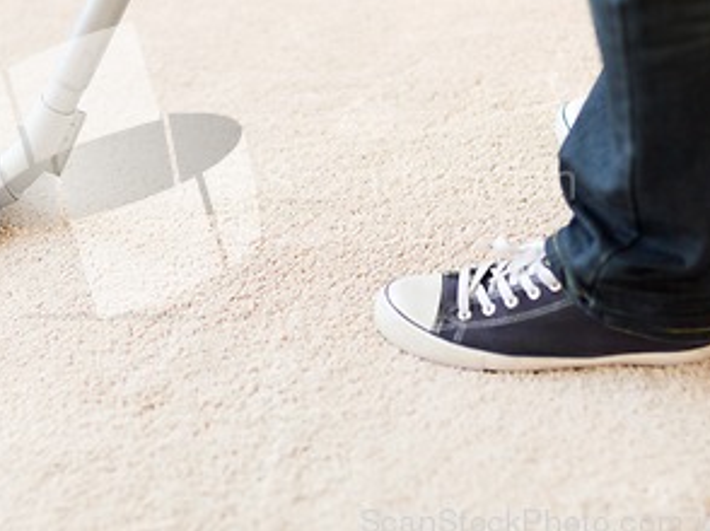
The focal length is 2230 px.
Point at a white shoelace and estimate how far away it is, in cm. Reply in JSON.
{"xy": [505, 278], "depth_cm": 178.8}
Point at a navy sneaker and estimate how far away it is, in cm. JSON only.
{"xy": [513, 322], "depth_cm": 176.0}
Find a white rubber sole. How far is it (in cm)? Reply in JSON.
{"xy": [513, 363], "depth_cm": 176.3}
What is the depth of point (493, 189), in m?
2.000
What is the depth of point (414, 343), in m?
1.786
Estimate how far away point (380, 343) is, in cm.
180.5
